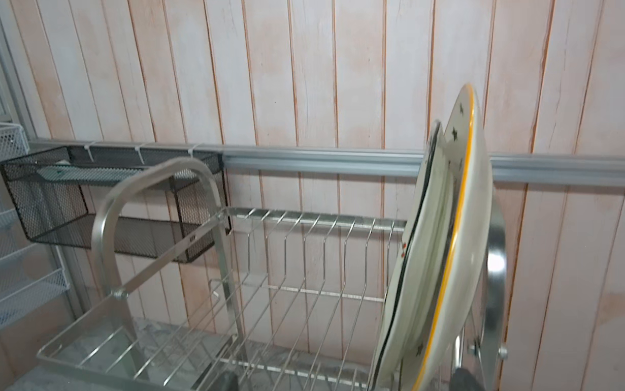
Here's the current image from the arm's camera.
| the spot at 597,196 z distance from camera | 17.2 inches |
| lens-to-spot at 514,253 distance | 19.7 inches |
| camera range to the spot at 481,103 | 18.0 inches |
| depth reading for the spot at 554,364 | 20.5 inches |
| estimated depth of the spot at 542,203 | 18.4 inches |
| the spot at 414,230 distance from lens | 8.0 inches |
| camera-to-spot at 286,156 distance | 21.3 inches |
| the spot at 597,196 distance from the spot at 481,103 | 8.0 inches |
